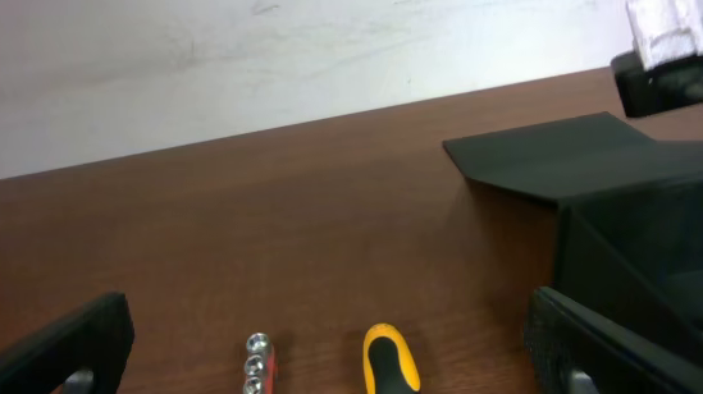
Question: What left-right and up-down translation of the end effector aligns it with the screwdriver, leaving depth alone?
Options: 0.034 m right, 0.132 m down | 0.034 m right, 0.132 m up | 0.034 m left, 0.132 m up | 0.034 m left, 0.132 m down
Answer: 0.034 m right, 0.132 m down

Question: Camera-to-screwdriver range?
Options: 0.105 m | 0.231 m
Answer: 0.231 m

